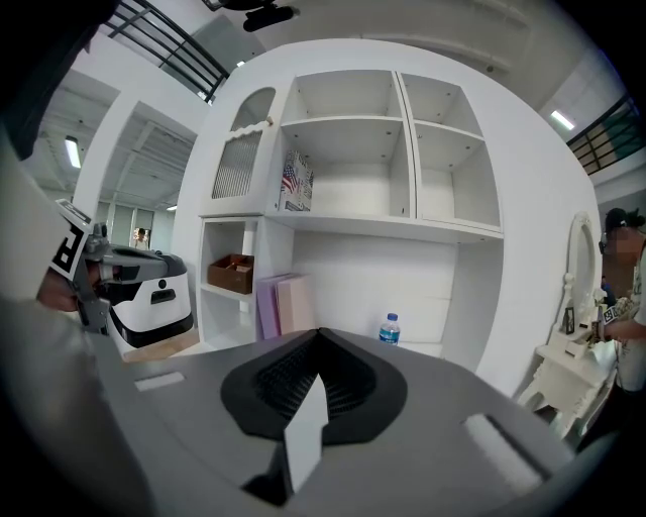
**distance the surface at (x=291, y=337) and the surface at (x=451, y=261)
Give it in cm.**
70

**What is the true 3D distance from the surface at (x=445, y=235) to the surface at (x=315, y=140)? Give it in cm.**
55

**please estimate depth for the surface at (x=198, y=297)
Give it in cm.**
48

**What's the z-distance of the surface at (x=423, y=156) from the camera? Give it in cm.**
46

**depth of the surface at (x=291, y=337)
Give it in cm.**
10

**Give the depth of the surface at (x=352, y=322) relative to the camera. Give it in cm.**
62

